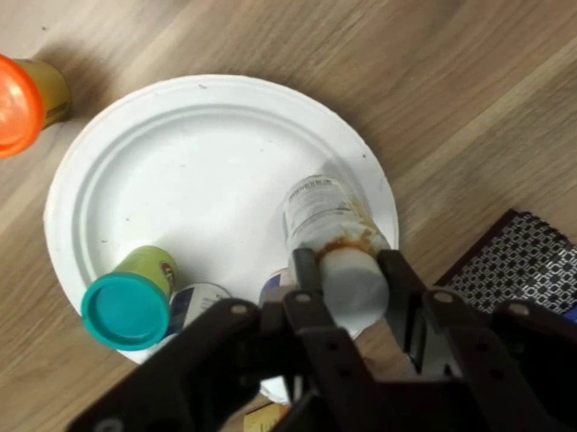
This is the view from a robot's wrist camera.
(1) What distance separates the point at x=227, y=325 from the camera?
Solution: From the lens, the point at x=227, y=325 is about 11.1 centimeters away.
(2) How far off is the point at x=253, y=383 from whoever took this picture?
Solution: The point at x=253, y=383 appears at a camera distance of 12.0 centimeters.
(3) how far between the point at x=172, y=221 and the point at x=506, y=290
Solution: The point at x=172, y=221 and the point at x=506, y=290 sit about 20.4 centimeters from each other.
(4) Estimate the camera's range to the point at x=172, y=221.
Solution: The point at x=172, y=221 has a depth from the camera of 28.6 centimeters.
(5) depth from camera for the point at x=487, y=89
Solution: Looking through the camera, the point at x=487, y=89 is about 26.2 centimeters away.
